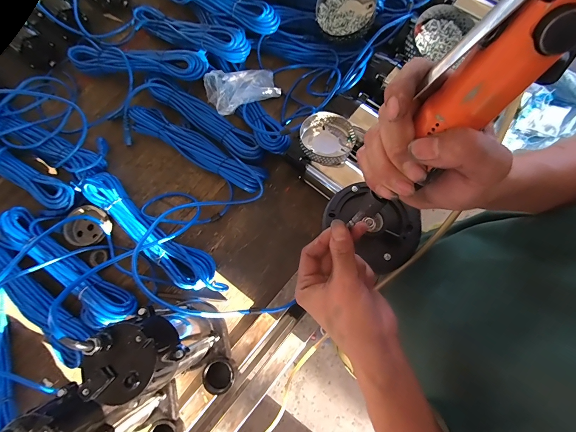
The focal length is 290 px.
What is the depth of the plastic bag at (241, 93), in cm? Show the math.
Endpoints: (207, 98), (273, 74)
Physical span ≈ 15.7 cm
Span in pixels = sqrt((273 - 207)^2 + (98 - 74)^2) = 70 px
Distance from the camera = focal length * physical span / span in pixels = 290 * 15.7 / 70 = 65.0 cm
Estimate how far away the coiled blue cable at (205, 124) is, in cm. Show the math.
Endpoints: (151, 81), (261, 157)
Physical span ≈ 30.3 cm
Span in pixels = sqrt((261 - 151)^2 + (157 - 81)^2) = 134 px
Distance from the camera = focal length * physical span / span in pixels = 290 * 30.3 / 134 = 65.6 cm
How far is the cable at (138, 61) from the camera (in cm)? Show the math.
Endpoints: (69, 58), (209, 66)
Physical span ≈ 33.7 cm
Span in pixels = sqrt((209 - 69)^2 + (66 - 58)^2) = 140 px
Distance from the camera = focal length * physical span / span in pixels = 290 * 33.7 / 140 = 69.8 cm
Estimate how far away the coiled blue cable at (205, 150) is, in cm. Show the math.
Endpoints: (128, 110), (262, 185)
Physical span ≈ 34.6 cm
Span in pixels = sqrt((262 - 128)^2 + (185 - 110)^2) = 154 px
Distance from the camera = focal length * physical span / span in pixels = 290 * 34.6 / 154 = 65.2 cm
